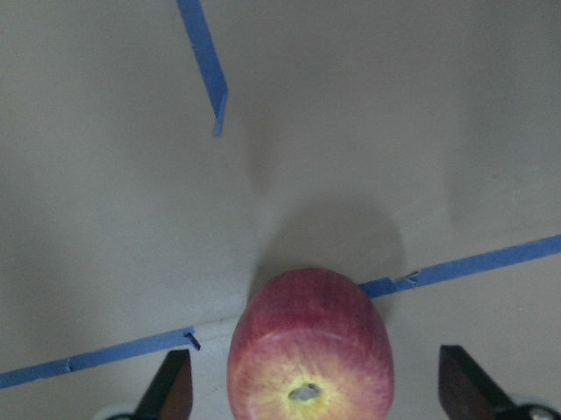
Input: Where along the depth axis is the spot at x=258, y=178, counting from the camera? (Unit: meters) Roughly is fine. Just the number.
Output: 0.20
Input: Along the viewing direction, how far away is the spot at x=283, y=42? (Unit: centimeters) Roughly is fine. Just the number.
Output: 18
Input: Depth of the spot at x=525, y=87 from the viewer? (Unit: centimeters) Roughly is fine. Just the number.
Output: 18
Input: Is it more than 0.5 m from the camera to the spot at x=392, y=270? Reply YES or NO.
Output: NO
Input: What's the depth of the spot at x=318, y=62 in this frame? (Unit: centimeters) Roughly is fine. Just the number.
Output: 18
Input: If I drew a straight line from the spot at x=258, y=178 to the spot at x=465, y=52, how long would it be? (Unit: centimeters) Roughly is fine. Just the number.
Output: 11
